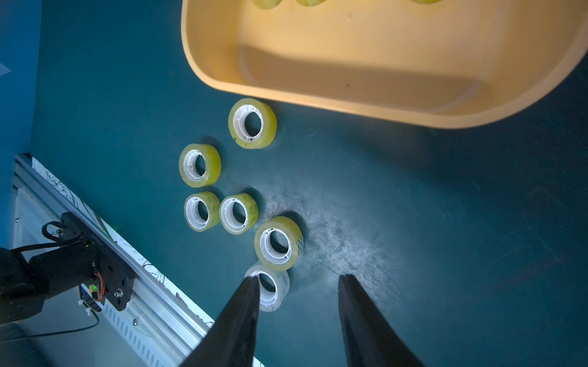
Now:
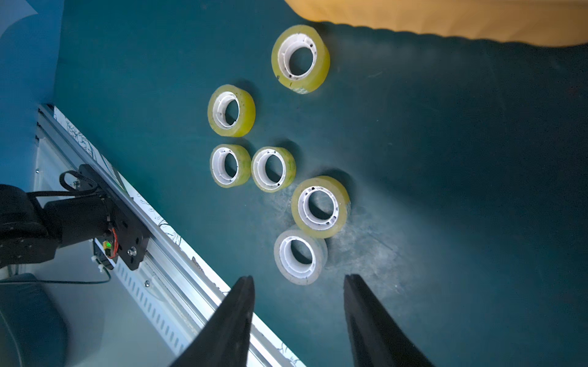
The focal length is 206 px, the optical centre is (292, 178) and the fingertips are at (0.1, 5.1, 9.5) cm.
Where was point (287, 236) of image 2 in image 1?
[253, 271]
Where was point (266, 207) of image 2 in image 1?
[236, 245]
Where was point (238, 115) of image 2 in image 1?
[205, 168]
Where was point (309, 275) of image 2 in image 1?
[274, 302]
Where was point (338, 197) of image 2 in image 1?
[289, 236]
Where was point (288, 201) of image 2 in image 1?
[254, 239]
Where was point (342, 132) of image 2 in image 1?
[291, 180]
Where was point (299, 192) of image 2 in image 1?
[260, 233]
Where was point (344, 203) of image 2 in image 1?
[295, 241]
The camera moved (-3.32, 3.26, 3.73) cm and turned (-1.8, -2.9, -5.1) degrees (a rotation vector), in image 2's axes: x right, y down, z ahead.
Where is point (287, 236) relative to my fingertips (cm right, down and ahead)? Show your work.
Match in image 1: (253, 271)
Lens distortion: small
With the camera's turn undone = (253, 271) rotated by (1.8, 2.9, 5.1) degrees = (257, 259)
Parallax in x = 257 - 287 = -30 px
Pixels from centre = 257 - 292 = -35 px
Depth = (focal length * move right - pixels from centre * move ahead) / parallax = (206 * (-3.32) - (-35) * 3.73) / (-30) = (-683.92 - (-130.55)) / (-30) = -553.37 / (-30) = 18.4 cm
Right of the camera ≈ -0.5 cm
Down from the camera ≈ 4.9 cm
From the fingertips = (right, down, depth) - fingertips = (-0.5, 4.9, 18.4) - (0.1, 5.1, 9.5) = (-0.6, -0.2, 8.9) cm
Between the fingers? no
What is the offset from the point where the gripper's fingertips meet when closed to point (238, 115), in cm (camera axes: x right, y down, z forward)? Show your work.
Match in image 1: (205, 168)
Lens distortion: small, but non-square pixels can throw off triangulation
Estimated depth ≈ 20.2 cm
Right of the camera ≈ -5.3 cm
Down from the camera ≈ -5.7 cm
From the fingertips = (right, down, depth) - fingertips = (-5.3, -5.7, 20.2) - (0.1, 5.1, 9.5) = (-5.4, -10.8, 10.7) cm
Between the fingers? no
